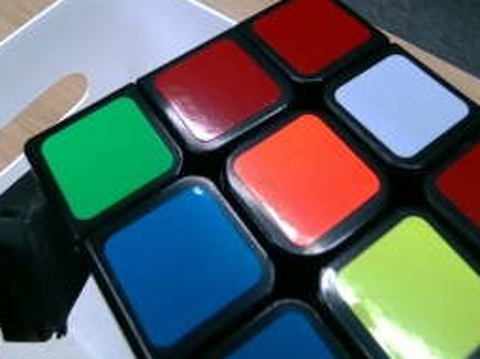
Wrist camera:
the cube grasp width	2.2 centimeters
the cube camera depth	6.9 centimeters
